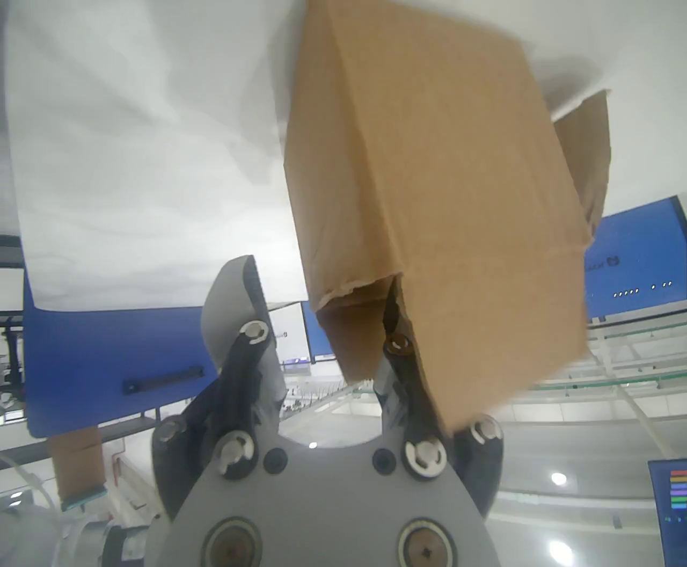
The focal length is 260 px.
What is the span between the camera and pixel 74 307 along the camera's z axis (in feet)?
1.15

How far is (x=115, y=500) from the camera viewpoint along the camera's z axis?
5102mm

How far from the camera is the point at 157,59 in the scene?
7.5 centimetres

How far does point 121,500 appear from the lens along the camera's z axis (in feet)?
16.75

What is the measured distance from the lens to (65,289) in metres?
0.27

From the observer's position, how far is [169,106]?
92mm

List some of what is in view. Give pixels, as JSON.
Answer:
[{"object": "carton", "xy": [430, 188]}]

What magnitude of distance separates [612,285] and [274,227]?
3157mm

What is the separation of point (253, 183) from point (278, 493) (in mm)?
148

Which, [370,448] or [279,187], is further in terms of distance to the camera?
[279,187]

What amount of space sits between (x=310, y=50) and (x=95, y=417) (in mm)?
594

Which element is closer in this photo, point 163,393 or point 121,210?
point 121,210

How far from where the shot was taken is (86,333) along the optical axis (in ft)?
1.27

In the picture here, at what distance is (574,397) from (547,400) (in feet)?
1.25

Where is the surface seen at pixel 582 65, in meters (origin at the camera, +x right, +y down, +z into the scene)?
(0.110, -0.097, 0.100)

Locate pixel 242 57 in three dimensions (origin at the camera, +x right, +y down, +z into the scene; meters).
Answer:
(-0.030, -0.074, 0.080)

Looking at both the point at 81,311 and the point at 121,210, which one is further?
the point at 81,311

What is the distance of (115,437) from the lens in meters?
1.30
